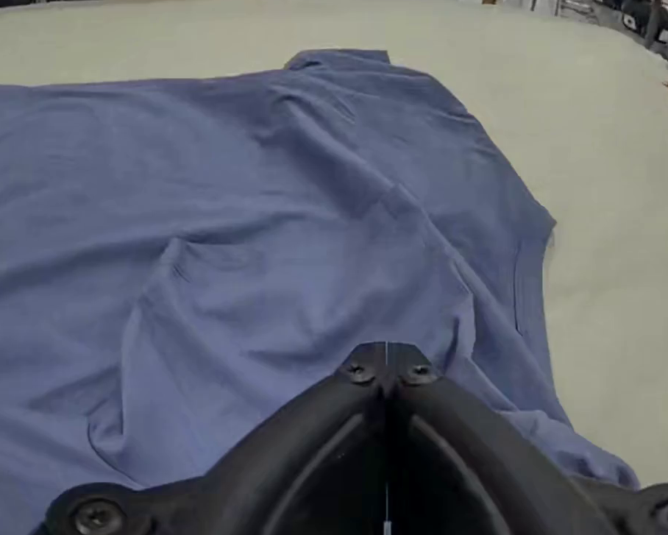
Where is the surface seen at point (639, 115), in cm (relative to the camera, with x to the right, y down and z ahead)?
(39.8, -17.8, 41.8)

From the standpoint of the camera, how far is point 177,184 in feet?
0.986

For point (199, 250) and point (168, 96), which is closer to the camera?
point (199, 250)

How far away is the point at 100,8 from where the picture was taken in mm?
748

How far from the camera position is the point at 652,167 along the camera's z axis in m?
0.339

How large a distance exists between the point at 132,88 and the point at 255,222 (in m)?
0.261

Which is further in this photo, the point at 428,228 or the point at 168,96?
the point at 168,96

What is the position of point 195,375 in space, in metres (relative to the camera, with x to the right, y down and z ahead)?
(-0.069, 0.056, 0.201)

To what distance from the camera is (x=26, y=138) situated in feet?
1.095

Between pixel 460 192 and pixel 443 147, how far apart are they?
0.190 feet

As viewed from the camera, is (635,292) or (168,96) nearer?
(635,292)

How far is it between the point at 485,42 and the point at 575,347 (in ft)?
1.834

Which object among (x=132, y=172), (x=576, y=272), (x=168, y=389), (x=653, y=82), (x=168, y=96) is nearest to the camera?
(x=168, y=389)

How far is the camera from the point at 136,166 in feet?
1.025

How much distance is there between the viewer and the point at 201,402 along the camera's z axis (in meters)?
0.194

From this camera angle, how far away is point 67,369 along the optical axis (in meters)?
0.196

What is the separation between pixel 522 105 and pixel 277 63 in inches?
12.12

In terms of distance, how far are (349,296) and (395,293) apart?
2.5cm

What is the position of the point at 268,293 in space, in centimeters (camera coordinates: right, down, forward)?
(-3.6, 1.5, 23.5)

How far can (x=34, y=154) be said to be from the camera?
0.318m

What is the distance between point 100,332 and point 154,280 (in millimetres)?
45

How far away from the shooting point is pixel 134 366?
0.196m

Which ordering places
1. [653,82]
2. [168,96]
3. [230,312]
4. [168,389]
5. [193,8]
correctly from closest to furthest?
1. [168,389]
2. [230,312]
3. [168,96]
4. [653,82]
5. [193,8]
